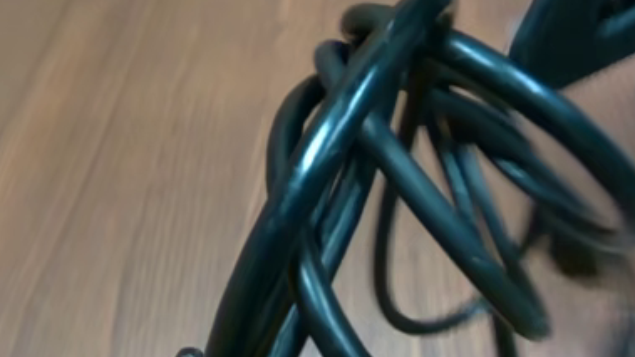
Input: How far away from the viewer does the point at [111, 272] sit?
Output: Somewhere near 536 millimetres.
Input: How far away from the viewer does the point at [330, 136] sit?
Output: Somewhere near 84 millimetres.
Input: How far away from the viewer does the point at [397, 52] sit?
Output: Somewhere near 90 millimetres.
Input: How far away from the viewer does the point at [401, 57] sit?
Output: Somewhere near 91 millimetres.
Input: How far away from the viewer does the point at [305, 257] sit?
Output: Somewhere near 84 millimetres.
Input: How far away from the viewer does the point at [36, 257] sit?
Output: Somewhere near 562 millimetres.
